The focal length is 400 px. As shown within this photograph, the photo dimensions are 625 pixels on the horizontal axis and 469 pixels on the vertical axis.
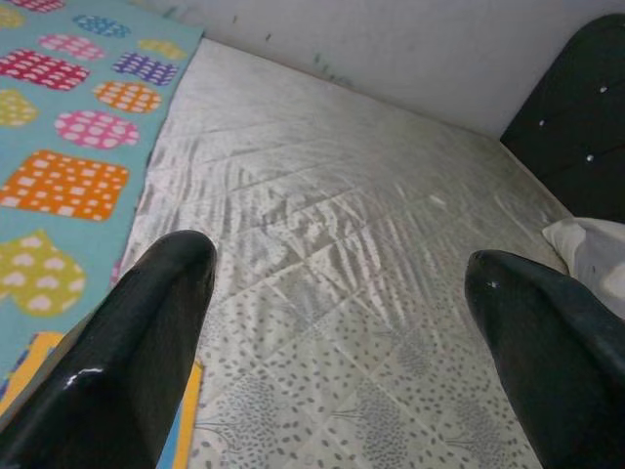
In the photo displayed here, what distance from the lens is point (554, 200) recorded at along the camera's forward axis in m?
1.322

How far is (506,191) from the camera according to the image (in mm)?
1231

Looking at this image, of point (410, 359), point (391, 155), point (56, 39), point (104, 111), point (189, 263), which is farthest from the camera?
point (391, 155)

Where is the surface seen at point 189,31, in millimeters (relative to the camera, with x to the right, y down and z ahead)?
(-390, -625, 1210)

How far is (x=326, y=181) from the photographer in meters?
0.843

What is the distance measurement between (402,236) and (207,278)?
715 millimetres

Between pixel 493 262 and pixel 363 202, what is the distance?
29.22 inches

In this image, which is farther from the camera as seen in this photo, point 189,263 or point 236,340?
point 236,340

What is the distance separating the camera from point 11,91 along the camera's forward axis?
26.36 inches

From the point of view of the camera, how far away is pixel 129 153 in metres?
0.661

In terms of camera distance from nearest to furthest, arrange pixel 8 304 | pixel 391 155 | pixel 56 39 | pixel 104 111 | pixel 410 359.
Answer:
pixel 8 304 < pixel 410 359 < pixel 104 111 < pixel 56 39 < pixel 391 155

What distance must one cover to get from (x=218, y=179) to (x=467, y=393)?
0.519 m

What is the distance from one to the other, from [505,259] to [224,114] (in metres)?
0.898

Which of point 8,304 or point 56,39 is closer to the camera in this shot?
point 8,304

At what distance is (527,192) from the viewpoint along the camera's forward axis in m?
1.290

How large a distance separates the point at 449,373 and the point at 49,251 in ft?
1.761

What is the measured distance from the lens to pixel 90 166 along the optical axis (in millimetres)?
602

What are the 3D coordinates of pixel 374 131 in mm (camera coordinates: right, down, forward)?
(171, -312, 1192)

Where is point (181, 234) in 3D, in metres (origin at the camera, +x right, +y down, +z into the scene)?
(-0.033, 0.000, 0.095)

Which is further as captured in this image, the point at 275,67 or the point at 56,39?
the point at 275,67

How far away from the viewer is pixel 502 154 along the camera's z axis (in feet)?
4.920

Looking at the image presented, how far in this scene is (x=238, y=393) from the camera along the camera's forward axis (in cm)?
42.5

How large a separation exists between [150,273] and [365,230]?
2.260 feet
